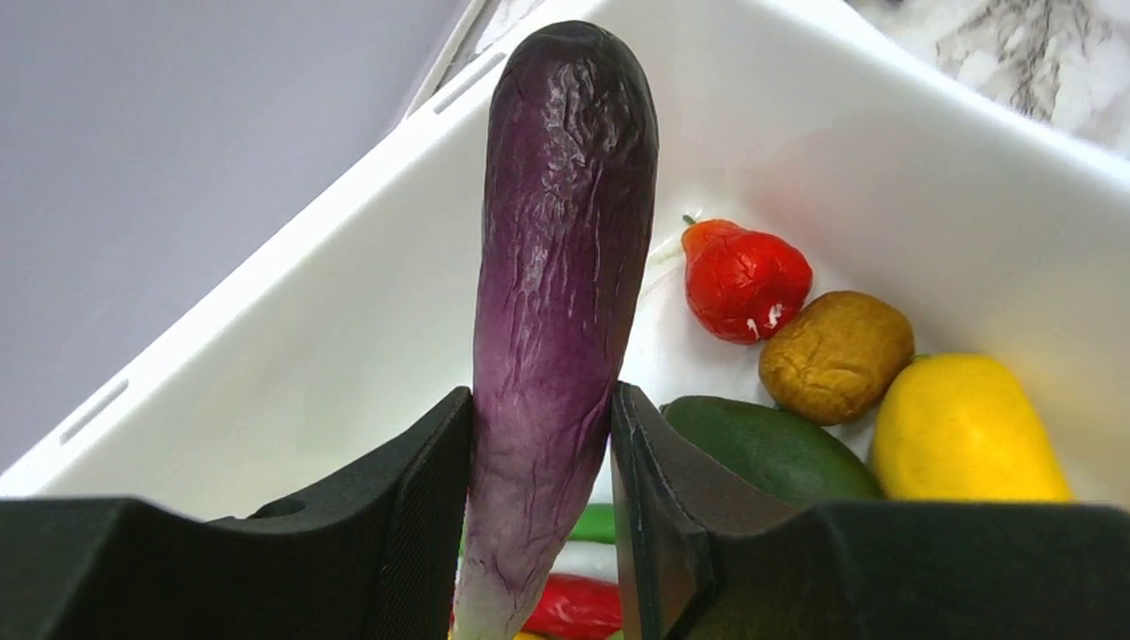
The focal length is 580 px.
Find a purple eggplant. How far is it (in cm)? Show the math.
Location: (566, 240)
Opposite edges: (475, 327), (628, 338)
Size in the image = sqrt((628 - 475)^2 + (338 - 327)^2) = 153 px
Actual size ≈ 3.6 cm
Distance from the camera = focal length * actual size / size in the image = 580 * 3.6 / 153 = 13.6 cm
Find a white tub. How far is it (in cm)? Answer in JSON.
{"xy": [307, 334], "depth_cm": 25.9}
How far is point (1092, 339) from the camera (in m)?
0.184
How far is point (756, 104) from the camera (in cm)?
24.3
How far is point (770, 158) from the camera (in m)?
0.262
